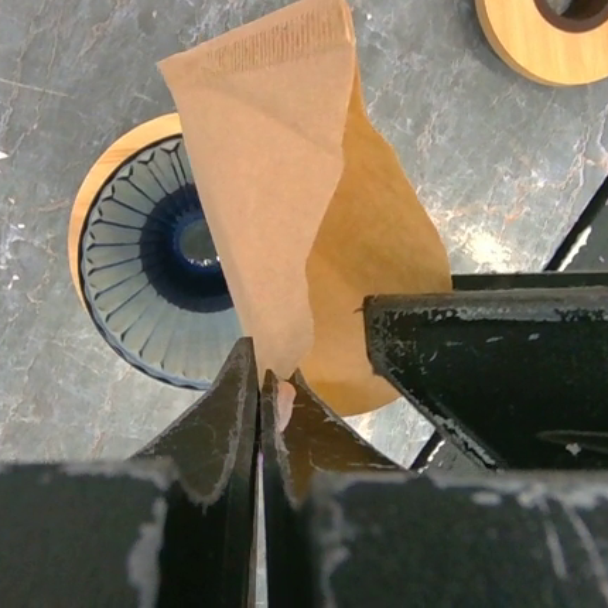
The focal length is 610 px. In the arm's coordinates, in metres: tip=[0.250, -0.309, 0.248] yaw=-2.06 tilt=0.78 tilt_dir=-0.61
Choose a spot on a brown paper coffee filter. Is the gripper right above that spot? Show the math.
Brown paper coffee filter: pixel (335, 246)
Going straight down, the gripper lands at: (228, 276)
Error right in the image ≈ 0.016 m
Error up in the image ≈ 0.025 m
Image right, in the arm's axes = (cos(yaw), sin(yaw)) = (cos(-2.06), sin(-2.06)) = (-0.470, -0.883)
Image up, in the arm's axes = (-sin(yaw), cos(yaw)) = (0.883, -0.470)
Move = error right × image right + error up × image up = 0.016 × (-0.470, -0.883) + 0.025 × (0.883, -0.470) = (0.015, -0.026) m
Goal = tip + move = (0.250, -0.309) + (0.015, -0.026) = (0.265, -0.335) m
Length of the move = √(0.015² + (-0.026)²) = 0.030 m
Lined up (within 0.02 m)? 0.030 ≥ 0.02, so no
